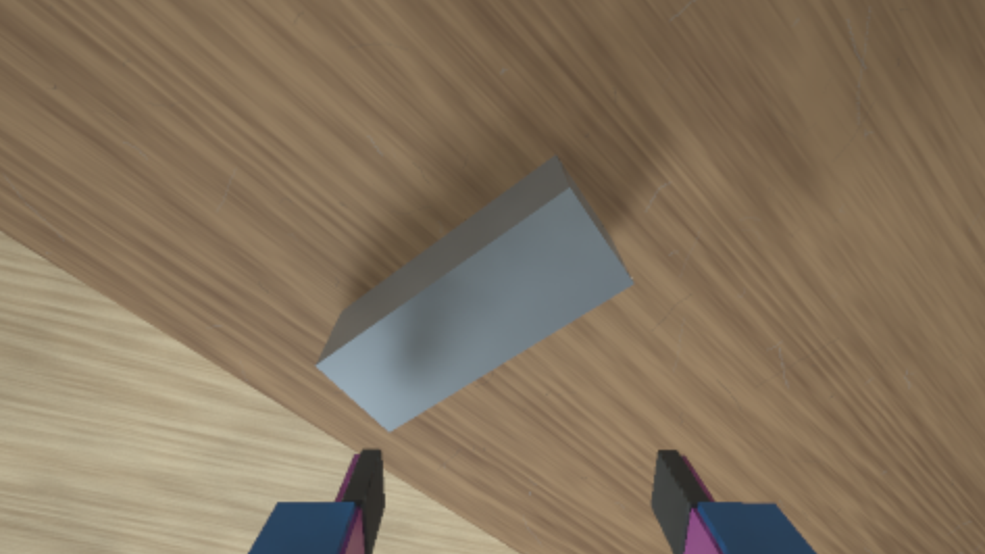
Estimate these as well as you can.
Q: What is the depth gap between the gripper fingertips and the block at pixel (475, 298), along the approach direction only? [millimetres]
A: 11 mm
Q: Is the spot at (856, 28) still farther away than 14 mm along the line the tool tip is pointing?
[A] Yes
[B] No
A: [A]
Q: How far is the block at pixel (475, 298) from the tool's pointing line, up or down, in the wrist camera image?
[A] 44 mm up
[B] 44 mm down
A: [A]
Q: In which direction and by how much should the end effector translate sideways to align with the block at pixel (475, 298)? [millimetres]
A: 11 mm to the left
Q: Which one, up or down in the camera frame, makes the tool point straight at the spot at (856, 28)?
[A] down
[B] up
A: [B]
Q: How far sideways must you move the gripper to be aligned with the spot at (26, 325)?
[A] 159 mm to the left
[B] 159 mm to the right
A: [A]
